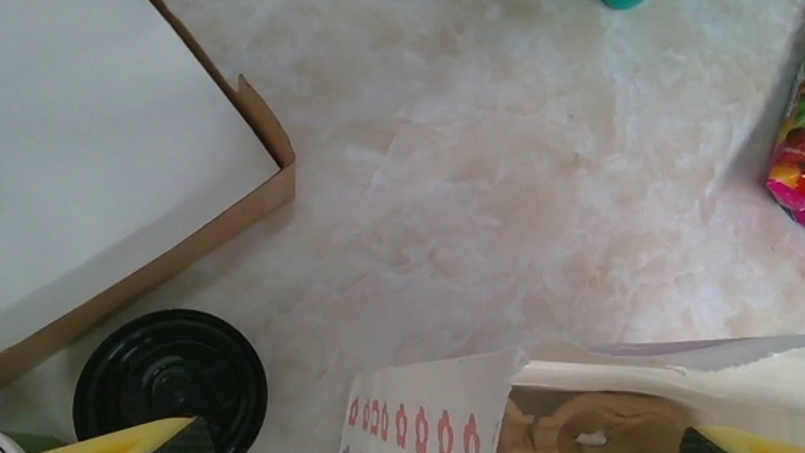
Does the flat cardboard box seen at (x=116, y=139) fall inside a 5 inches radius around the gripper's fingertips?
a) Yes
b) No
b
Do the gripper's fingertips sit more than 20 inches away from the separate black round lid, measured in a straight line?
a) Yes
b) No
b
